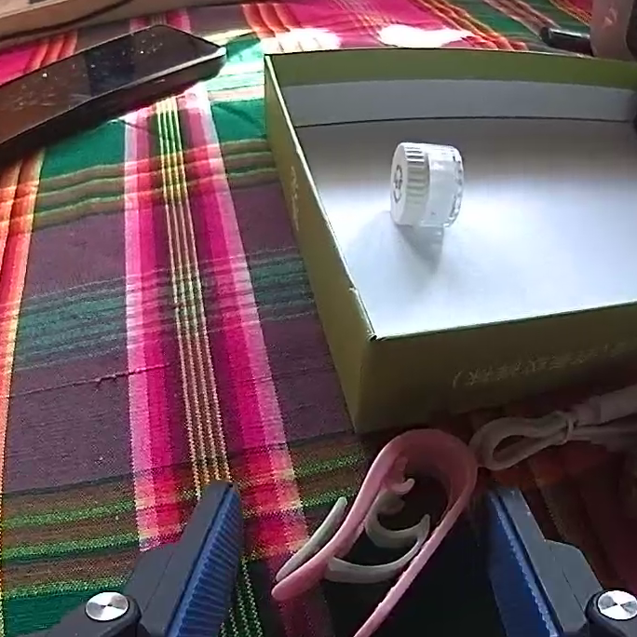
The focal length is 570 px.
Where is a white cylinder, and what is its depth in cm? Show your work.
Location: (426, 186)
Edge pixels: (425, 226), (428, 144)
Span in the image = √((428 - 425)² + (226 - 144)²) = 82 px
Real span ≈ 2.6 cm
Depth = focal length × real span / span in the image = 570 × 2.6 / 82 = 18.1 cm
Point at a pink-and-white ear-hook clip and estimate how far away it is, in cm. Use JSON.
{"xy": [388, 535], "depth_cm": 12.2}
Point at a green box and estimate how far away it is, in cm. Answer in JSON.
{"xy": [547, 368], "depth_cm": 13.5}
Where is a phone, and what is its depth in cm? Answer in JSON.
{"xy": [62, 107], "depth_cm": 21.5}
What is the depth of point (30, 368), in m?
0.14
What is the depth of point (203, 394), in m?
0.14
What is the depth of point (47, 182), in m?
0.20
